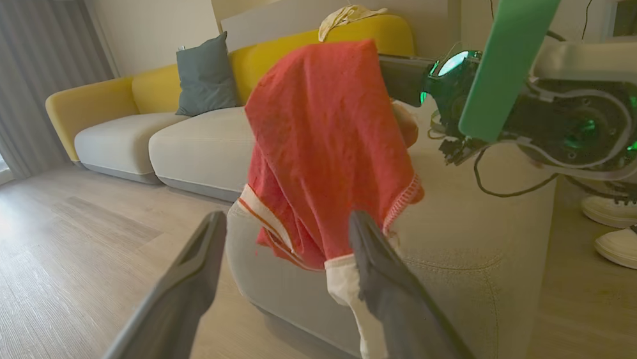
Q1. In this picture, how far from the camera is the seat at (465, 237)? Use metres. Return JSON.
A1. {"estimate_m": 0.438}

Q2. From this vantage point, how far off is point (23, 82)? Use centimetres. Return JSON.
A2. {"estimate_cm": 250.6}

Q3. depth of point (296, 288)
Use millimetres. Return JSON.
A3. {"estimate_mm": 575}

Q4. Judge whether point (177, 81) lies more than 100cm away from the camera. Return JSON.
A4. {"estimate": true}

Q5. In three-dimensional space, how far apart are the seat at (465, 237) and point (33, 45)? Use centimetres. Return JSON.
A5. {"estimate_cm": 367.3}

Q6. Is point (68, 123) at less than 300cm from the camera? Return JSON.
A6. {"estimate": true}

